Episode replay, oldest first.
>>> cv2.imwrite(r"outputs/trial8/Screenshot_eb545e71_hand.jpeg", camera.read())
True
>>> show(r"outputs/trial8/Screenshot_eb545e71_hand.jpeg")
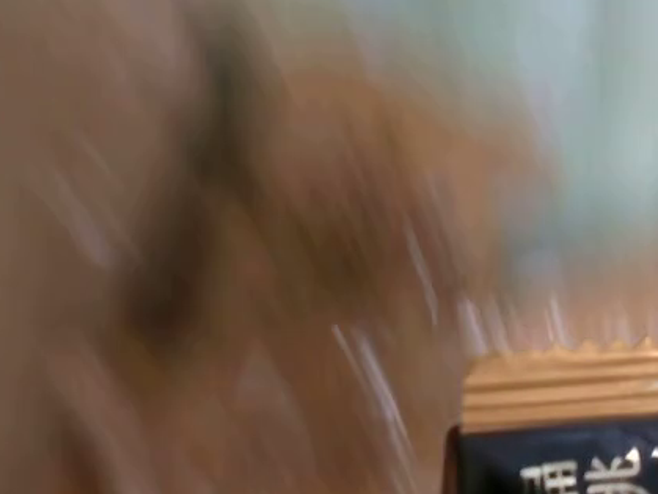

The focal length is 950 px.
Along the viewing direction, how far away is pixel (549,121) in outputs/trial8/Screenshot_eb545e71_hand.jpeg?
220 mm

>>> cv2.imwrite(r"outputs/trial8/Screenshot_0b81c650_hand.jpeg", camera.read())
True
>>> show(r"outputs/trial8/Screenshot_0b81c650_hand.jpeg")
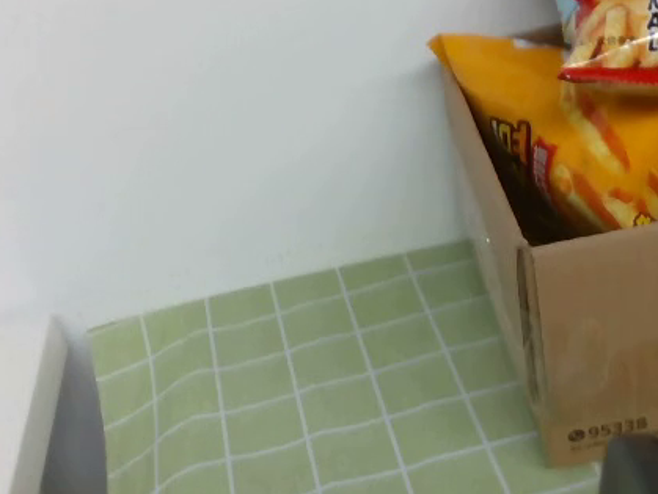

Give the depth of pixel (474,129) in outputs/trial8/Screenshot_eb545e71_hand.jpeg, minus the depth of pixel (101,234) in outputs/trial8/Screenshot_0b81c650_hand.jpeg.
-470 mm

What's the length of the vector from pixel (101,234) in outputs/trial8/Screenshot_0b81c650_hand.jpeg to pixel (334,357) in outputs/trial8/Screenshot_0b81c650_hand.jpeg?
195 mm

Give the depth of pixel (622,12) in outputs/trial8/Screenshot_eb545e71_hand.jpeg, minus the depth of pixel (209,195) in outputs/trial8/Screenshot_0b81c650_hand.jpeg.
-469 mm

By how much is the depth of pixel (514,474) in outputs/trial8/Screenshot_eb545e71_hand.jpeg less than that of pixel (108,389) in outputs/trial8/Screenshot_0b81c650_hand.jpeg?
596 mm

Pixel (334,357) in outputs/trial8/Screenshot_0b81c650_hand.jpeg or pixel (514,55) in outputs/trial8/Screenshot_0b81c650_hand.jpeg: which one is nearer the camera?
Pixel (514,55) in outputs/trial8/Screenshot_0b81c650_hand.jpeg

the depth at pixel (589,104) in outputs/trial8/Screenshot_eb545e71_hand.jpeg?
219 mm

